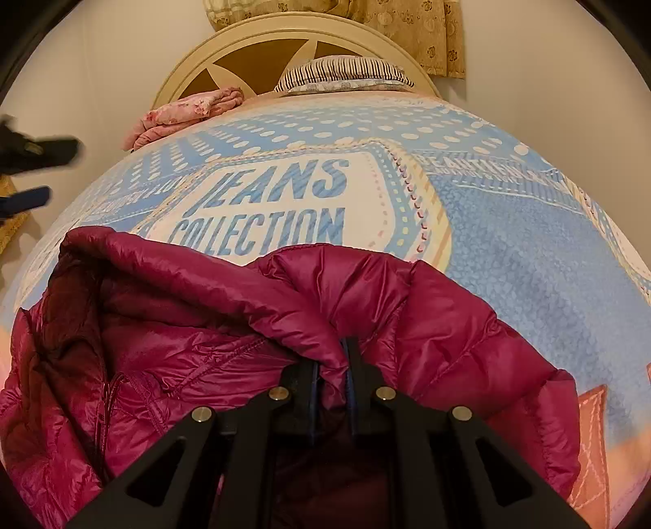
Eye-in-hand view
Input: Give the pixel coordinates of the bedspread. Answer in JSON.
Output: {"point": [529, 260]}
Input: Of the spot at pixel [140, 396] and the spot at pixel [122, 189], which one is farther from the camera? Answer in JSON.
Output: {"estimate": "spot at pixel [122, 189]"}
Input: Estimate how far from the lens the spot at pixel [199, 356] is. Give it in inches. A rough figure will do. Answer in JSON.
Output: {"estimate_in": 4}
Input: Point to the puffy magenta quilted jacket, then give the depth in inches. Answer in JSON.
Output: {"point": [204, 325], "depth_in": 5}
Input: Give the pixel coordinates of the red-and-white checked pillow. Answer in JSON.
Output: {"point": null}
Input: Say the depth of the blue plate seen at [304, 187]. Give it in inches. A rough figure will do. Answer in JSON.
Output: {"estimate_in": null}
